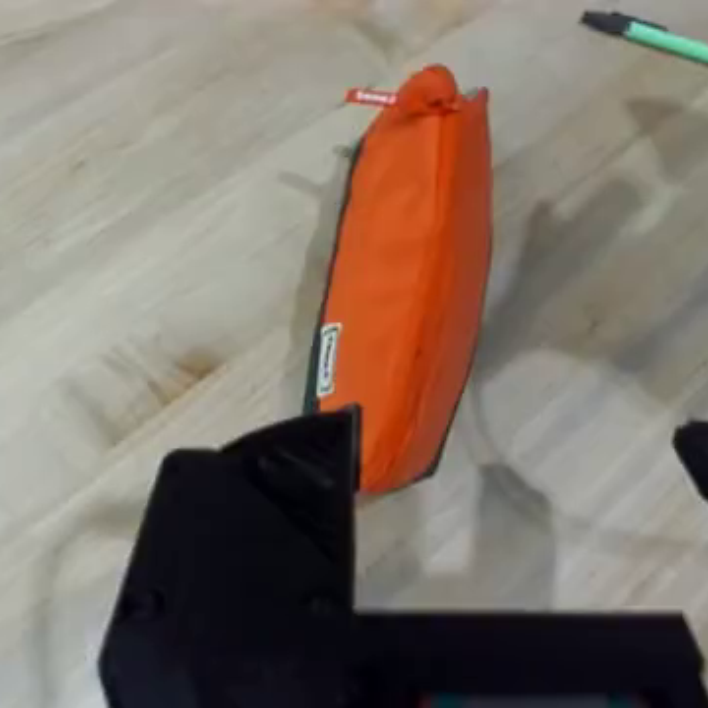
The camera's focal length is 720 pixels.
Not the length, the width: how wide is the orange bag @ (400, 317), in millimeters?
Close to 81 millimeters.
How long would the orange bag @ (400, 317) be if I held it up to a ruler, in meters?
I'd guess 0.220 meters.
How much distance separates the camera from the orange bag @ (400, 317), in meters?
It's roughly 0.335 meters from the lens.
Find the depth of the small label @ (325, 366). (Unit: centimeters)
Looks like 36.8 centimeters.
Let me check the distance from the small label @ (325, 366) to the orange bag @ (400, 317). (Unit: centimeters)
They're about 5.5 centimeters apart.
